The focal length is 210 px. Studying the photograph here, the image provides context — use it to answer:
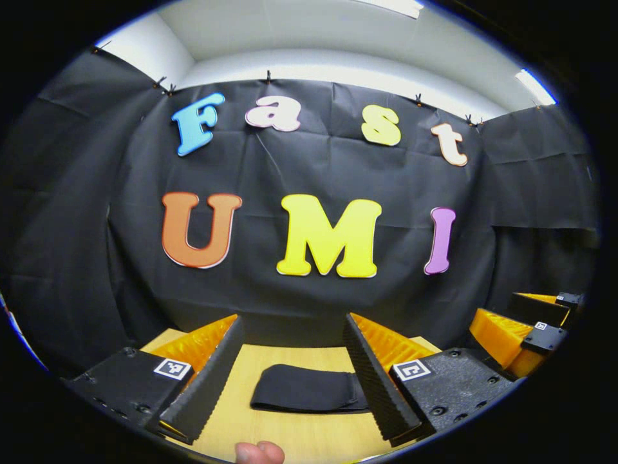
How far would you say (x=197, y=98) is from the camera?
0.58 m

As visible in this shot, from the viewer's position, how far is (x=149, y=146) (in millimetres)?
548

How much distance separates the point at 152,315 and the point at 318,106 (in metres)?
1.10

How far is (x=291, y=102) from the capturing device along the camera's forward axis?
629 millimetres

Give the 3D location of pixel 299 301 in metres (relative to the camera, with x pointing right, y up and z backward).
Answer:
(-0.028, -0.253, -0.623)

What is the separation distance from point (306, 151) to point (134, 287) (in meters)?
0.85

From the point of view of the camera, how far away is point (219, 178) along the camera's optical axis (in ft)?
1.98

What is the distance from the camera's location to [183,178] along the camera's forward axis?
57.6 centimetres

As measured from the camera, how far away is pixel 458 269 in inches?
24.31

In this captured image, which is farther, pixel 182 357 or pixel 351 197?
pixel 351 197

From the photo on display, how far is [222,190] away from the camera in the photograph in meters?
0.60

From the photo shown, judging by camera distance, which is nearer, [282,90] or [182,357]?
[182,357]

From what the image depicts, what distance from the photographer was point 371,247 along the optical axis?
2.107ft

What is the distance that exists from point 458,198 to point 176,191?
40.48 inches

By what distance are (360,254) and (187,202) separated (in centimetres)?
59.1

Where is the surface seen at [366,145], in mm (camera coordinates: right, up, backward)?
(206, 345, -653)

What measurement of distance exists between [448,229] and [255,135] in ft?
2.58

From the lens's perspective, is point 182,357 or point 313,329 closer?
point 182,357

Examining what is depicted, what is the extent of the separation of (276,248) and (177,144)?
1.842ft

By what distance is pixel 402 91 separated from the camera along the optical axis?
27.21 inches

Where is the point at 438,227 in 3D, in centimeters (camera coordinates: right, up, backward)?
(46.3, 1.9, -63.5)
